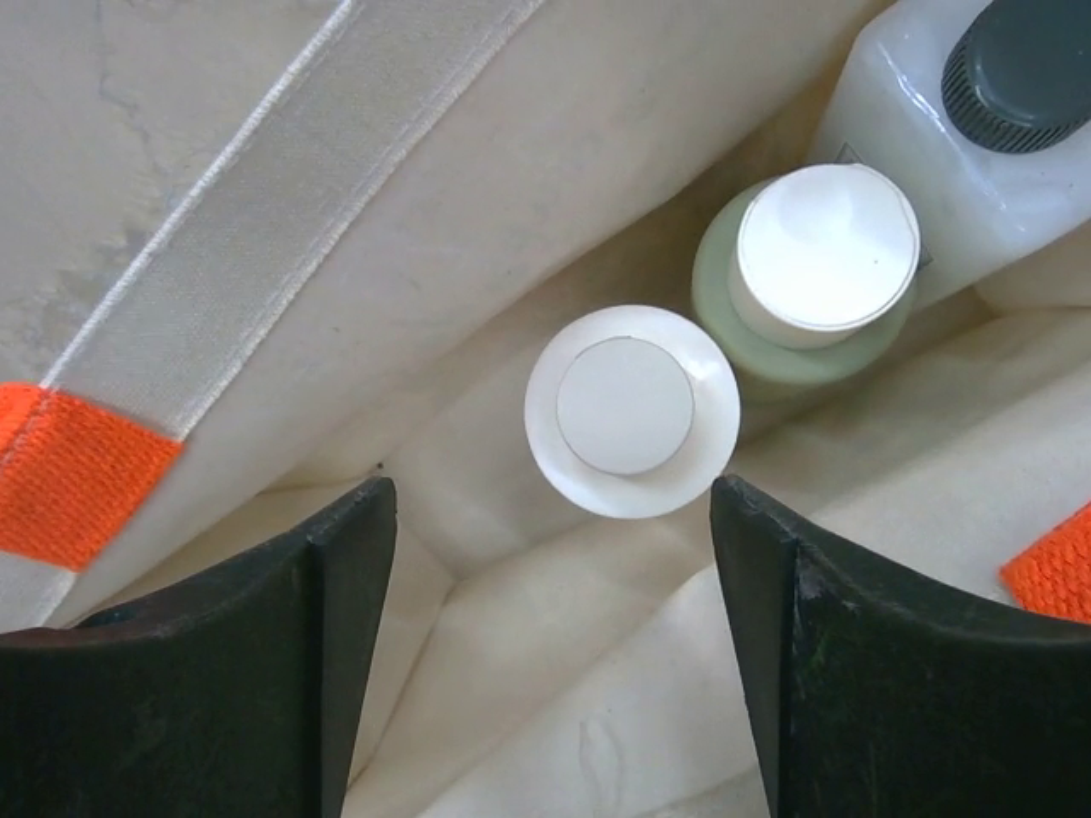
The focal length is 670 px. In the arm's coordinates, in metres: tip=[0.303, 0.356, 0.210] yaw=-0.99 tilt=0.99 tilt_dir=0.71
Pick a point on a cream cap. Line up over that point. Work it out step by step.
Cream cap: at (631, 409)
Where the gripper would land: (589, 485)
Error right in the picture ≈ 0.014 m
Error up in the picture ≈ 0.022 m
Picture right, in the arm's axes = (cos(yaw), sin(yaw)) = (cos(-0.99), sin(-0.99)) = (0.549, -0.836)
Picture up, in the arm's axes = (-sin(yaw), cos(yaw)) = (0.836, 0.549)
Move = error right × picture right + error up × picture up = 0.014 × (0.549, -0.836) + 0.022 × (0.836, 0.549) = (0.026, 0.000) m
New position = tip + move = (0.303, 0.356) + (0.026, 0.000) = (0.329, 0.356) m
Distance to move = √(0.026² + 0.000²) = 0.026 m
Lined up before moving (within 0.02 m)? 0.026 ≥ 0.02, so no
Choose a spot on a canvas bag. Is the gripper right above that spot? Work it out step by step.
Canvas bag: at (563, 154)
Where the gripper would land: (589, 485)
Error right in the picture ≈ -0.001 m
Error up in the picture ≈ 0.087 m
Picture right, in the arm's axes = (cos(yaw), sin(yaw)) = (cos(-0.99), sin(-0.99)) = (0.549, -0.836)
Picture up, in the arm's axes = (-sin(yaw), cos(yaw)) = (0.836, 0.549)
Move = error right × picture right + error up × picture up = -0.001 × (0.549, -0.836) + 0.087 × (0.836, 0.549) = (0.072, 0.049) m
New position = tip + move = (0.303, 0.356) + (0.072, 0.049) = (0.375, 0.405) m
Distance to move = √(0.072² + 0.049²) = 0.087 m
Lined up (within 0.02 m)? 0.087 ≥ 0.02, so no
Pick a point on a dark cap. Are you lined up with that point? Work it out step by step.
Dark cap: at (1033, 69)
Where the gripper would land: (589, 485)
Error right in the picture ≈ 0.110 m
Error up in the picture ≈ 0.096 m
Picture right, in the arm's axes = (cos(yaw), sin(yaw)) = (cos(-0.99), sin(-0.99)) = (0.549, -0.836)
Picture up, in the arm's axes = (-sin(yaw), cos(yaw)) = (0.836, 0.549)
Move = error right × picture right + error up × picture up = 0.110 × (0.549, -0.836) + 0.096 × (0.836, 0.549) = (0.141, -0.039) m
New position = tip + move = (0.303, 0.356) + (0.141, -0.039) = (0.444, 0.317) m
Distance to move = √(0.141² + (-0.039)²) = 0.146 m
Lined up (within 0.02 m)? 0.146 ≥ 0.02, so no
